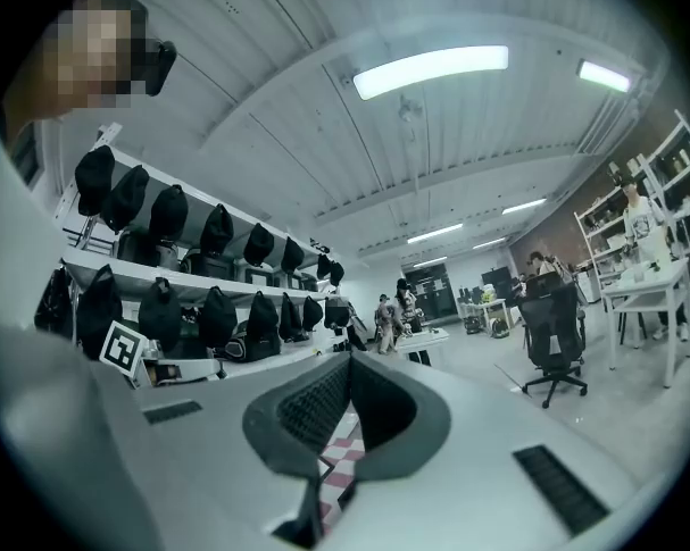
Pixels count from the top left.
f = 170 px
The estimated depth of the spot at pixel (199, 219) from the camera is 0.77 meters.
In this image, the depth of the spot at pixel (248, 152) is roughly 1.38 meters.
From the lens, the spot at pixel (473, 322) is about 3.77 meters away.
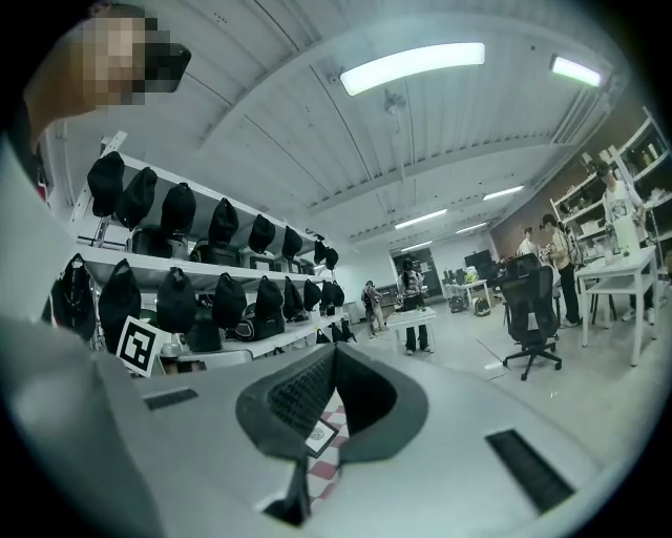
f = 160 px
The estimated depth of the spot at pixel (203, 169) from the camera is 1.36 meters.
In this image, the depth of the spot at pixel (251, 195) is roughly 2.09 meters.
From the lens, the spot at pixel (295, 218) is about 2.36 meters away.
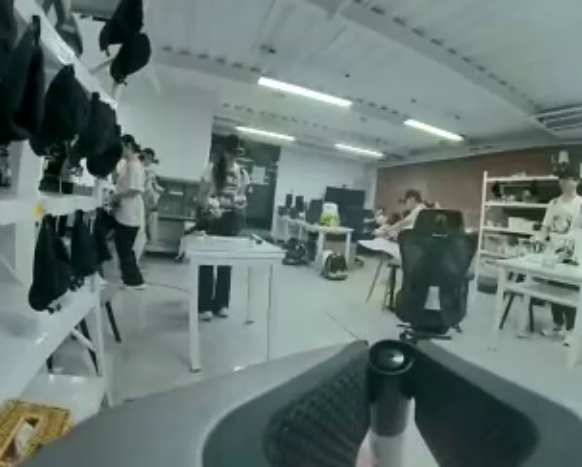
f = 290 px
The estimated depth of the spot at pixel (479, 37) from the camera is 1.94 meters.
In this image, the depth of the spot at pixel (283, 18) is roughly 2.43 meters.
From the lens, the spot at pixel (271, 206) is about 5.43 meters away.
